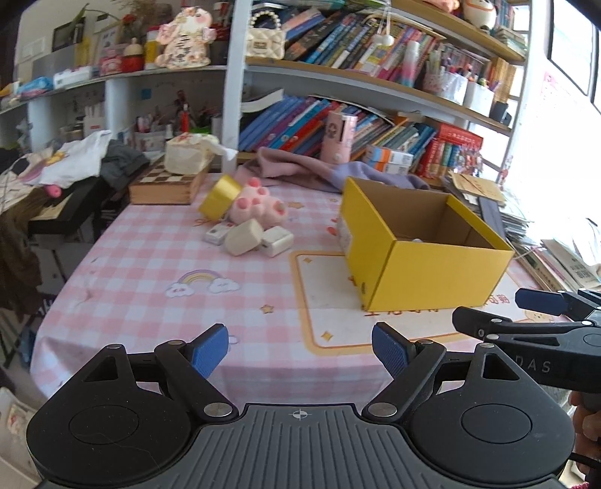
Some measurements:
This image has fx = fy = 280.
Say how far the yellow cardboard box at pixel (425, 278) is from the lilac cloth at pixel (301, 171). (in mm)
460mm

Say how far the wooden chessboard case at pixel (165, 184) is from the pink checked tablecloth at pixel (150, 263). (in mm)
222mm

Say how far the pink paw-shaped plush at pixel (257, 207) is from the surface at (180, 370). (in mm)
418mm

